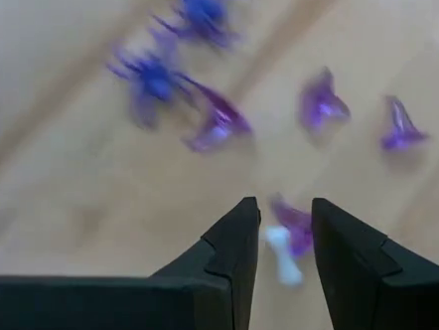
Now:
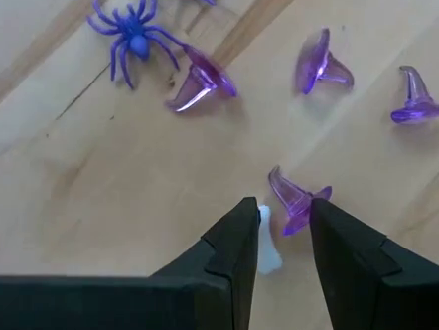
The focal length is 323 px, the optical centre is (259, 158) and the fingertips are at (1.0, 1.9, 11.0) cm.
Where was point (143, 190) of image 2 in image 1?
[165, 222]
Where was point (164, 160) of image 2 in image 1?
[184, 193]
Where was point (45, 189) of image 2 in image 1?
[69, 226]
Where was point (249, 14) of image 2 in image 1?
[259, 56]
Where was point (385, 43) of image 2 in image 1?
[375, 78]
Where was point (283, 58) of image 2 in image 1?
[289, 95]
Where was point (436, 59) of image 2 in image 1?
[416, 91]
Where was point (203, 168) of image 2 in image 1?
[219, 198]
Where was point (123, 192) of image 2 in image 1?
[146, 225]
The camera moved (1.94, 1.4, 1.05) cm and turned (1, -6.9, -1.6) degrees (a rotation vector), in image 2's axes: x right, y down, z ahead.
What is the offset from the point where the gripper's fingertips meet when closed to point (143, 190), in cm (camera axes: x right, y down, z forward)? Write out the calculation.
Same point in image 1: (165, 222)
Lens distortion: small
Without the rotation = (165, 222) rotated by (-1, 6.9, 1.6) degrees = (204, 224)
Parallax in x = 204 - 143 = 61 px
Pixels from centre = 204 - 259 = -55 px
Depth = (focal length × move right - pixels from centre × move ahead) / parallax = (323 × 1.94 - (-55) × 1.05) / 61 = (626.62 - (-57.75)) / 61 = 684.37 / 61 = 11.2 cm
Right of the camera = (x - centre x) × depth / focal length = (143 - 259) × 11.2 / 323 = -4.0 cm
Down from the camera = (y - centre y) × depth / focal length = (190 - 158) × 11.2 / 323 = 1.1 cm
Offset = (right, down, depth) - fingertips = (-4.0, 1.1, 11.2) - (1.0, 1.9, 11.0) = (-5.0, -0.8, 0.2) cm
Between the fingers? no
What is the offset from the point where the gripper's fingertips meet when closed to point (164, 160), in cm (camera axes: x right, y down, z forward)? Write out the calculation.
Same point in image 1: (184, 193)
Lens distortion: small
Without the rotation = (184, 193) rotated by (-1, 6.9, 1.6) degrees = (223, 196)
Parallax in x = 223 - 164 = 59 px
Pixels from centre = 223 - 259 = -36 px
Depth = (focal length × move right - pixels from centre × move ahead) / parallax = (323 × 1.94 - (-36) × 1.05) / 59 = (626.62 - (-37.8)) / 59 = 664.42 / 59 = 11.3 cm
Right of the camera = (x - centre x) × depth / focal length = (164 - 259) × 11.3 / 323 = -3.3 cm
Down from the camera = (y - centre y) × depth / focal length = (160 - 158) × 11.3 / 323 = 0.1 cm
Offset = (right, down, depth) - fingertips = (-3.3, 0.1, 11.3) - (1.0, 1.9, 11.0) = (-4.3, -1.8, 0.3) cm
Between the fingers? maybe
